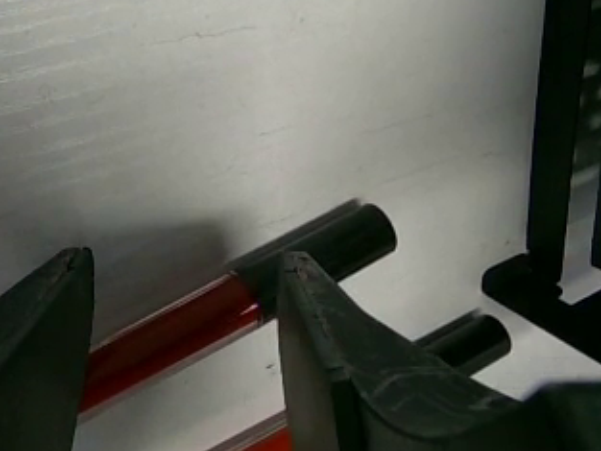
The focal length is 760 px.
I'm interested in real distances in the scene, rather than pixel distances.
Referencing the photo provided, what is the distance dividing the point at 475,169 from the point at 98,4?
115mm

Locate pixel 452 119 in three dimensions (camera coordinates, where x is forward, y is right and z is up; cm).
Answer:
(19.4, 3.8, 2.7)

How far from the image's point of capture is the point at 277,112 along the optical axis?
0.162 m

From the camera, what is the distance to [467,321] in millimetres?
231

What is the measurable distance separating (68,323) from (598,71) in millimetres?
144

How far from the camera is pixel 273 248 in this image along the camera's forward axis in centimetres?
17.6

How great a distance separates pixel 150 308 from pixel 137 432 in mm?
33

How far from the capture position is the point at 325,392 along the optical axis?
0.093m

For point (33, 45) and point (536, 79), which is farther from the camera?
point (536, 79)

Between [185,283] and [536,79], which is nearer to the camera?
[185,283]

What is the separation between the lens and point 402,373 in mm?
88

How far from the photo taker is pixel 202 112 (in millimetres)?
151

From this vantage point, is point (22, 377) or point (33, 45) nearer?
point (22, 377)

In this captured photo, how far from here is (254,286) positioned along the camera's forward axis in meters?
0.169

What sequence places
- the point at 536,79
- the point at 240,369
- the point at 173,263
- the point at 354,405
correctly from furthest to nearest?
the point at 536,79 > the point at 240,369 > the point at 173,263 > the point at 354,405

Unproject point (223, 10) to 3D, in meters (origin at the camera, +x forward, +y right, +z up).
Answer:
(0.145, -0.015, 0.042)

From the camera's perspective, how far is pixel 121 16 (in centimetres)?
13.3

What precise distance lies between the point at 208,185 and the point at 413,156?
5.8 centimetres

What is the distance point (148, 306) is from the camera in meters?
0.162

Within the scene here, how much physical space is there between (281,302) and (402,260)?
0.065m

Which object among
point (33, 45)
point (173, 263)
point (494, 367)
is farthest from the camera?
point (494, 367)

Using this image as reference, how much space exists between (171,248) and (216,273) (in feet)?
0.046

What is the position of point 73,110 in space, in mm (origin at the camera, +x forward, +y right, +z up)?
(135, -42, 21)
